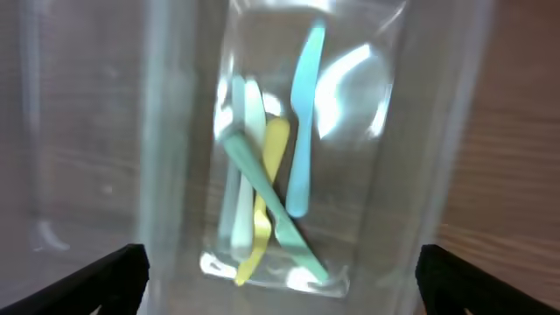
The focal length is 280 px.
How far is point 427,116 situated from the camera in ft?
0.846

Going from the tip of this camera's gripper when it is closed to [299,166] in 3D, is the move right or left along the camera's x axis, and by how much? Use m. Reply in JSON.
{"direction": "right", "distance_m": 0.021}

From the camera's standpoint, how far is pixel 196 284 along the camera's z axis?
1.004 ft

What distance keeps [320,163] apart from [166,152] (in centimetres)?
15.2

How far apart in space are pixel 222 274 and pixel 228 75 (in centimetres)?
20.4

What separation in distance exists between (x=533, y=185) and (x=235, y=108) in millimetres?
287

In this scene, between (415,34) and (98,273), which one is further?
(415,34)

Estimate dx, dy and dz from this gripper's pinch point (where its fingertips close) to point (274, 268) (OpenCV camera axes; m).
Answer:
(-0.003, 0.082, 0.201)

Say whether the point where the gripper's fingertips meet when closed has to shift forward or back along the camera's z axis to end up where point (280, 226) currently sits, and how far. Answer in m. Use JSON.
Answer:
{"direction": "forward", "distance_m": 0.182}

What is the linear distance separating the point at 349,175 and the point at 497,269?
0.581 ft

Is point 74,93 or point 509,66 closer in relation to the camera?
point 509,66

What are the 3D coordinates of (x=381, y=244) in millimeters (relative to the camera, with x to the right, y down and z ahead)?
(104, 88, 284)

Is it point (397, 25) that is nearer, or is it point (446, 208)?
point (397, 25)

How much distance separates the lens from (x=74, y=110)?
11.01 inches

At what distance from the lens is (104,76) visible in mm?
271

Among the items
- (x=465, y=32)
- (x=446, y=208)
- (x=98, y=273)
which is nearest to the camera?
(x=98, y=273)

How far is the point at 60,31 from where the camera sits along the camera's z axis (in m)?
0.266

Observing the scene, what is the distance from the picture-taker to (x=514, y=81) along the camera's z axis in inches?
9.73

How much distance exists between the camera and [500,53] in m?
0.244

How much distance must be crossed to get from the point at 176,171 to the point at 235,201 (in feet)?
0.222

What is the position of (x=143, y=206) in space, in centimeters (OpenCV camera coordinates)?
(-13.9, 5.1, 29.3)

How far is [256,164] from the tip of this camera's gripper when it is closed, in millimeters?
176

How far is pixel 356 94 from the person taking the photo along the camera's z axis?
0.259 metres

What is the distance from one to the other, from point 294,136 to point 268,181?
4.9 centimetres

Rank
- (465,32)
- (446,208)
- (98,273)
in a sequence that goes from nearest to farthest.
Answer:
(98,273) → (465,32) → (446,208)

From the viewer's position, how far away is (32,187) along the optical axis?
0.299m

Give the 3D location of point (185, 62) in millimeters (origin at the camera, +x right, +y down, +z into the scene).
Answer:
(-86, -88, 264)
